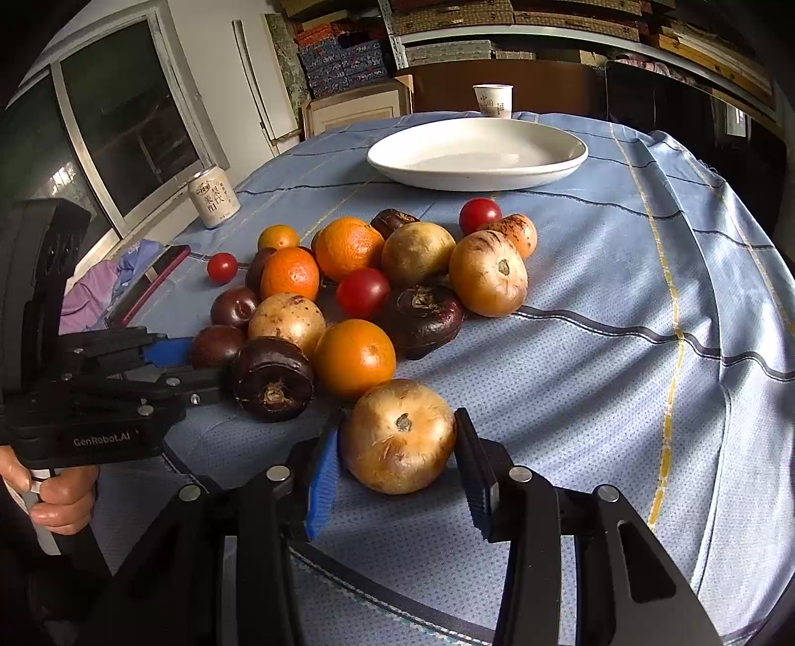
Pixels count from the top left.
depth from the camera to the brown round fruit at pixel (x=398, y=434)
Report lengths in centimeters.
10.2 cm
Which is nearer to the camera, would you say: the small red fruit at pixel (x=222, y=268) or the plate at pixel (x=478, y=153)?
the small red fruit
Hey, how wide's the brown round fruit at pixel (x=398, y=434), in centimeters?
3.9 cm
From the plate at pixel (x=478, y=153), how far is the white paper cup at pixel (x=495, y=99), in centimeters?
20.0 cm
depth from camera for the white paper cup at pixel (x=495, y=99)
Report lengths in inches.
15.5 in
